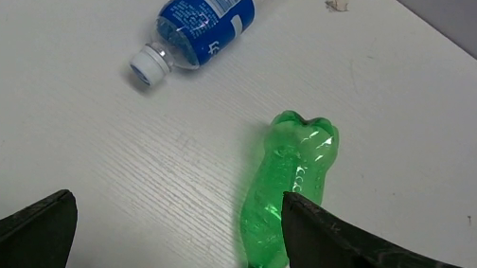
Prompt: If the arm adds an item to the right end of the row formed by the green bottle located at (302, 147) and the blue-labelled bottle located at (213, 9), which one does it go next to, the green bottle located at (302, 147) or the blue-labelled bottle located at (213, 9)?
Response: The green bottle.

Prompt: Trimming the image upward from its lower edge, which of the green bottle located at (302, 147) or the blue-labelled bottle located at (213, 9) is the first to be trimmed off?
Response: The green bottle.

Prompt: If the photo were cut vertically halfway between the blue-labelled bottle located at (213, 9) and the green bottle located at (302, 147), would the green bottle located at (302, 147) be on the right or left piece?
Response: Right.

